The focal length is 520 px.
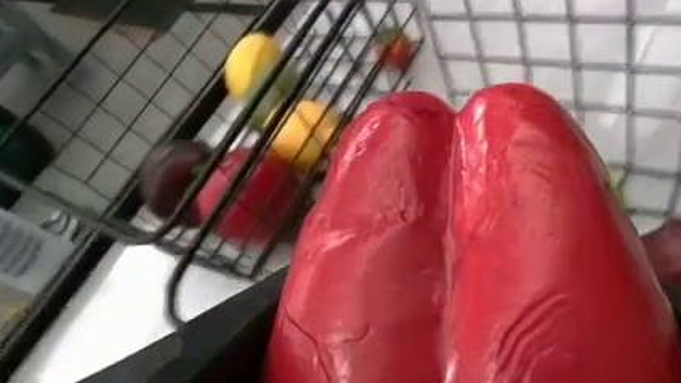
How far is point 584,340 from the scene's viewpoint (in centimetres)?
6.2

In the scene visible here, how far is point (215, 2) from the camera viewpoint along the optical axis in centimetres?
254.8

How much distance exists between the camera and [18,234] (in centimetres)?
155.2

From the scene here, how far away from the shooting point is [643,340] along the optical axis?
0.203ft

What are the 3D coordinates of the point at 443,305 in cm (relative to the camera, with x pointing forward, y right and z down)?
(7.0, 1.4, 1.6)

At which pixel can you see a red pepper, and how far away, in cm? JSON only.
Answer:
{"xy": [473, 286], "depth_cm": 6.9}

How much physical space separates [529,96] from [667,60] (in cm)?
29.6

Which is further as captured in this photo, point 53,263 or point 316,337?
point 53,263

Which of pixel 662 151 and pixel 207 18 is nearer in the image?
pixel 662 151

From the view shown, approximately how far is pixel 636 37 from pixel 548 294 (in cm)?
34.1

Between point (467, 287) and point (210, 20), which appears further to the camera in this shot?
point (210, 20)

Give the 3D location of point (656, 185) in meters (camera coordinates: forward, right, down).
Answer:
(0.275, 0.180, -0.004)

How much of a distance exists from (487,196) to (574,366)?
0.027 m

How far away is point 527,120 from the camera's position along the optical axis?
8.2 centimetres

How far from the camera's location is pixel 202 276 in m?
0.415

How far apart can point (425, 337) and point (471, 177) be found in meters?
0.027

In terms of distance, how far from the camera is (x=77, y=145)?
2.520 metres

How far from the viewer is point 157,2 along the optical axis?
286.3cm
